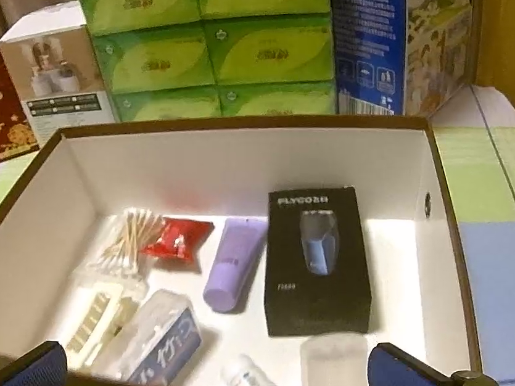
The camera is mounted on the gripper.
Looking at the picture, would you say the purple tube is left or right of the white storage box located at <15, 286>? Answer: Right.
Based on the image, is the black carton located at <316, 288> more than 40 millimetres across? Yes or no? Answer: Yes.
The white storage box located at <15, 286> is fixed in place; which horizontal direction should the black carton located at <316, 288> be shifted to reach it? Answer: Left.
Can you tell me if the purple tube is narrow enough for a gripper that opens to 79 millimetres? Yes or no? Answer: Yes.
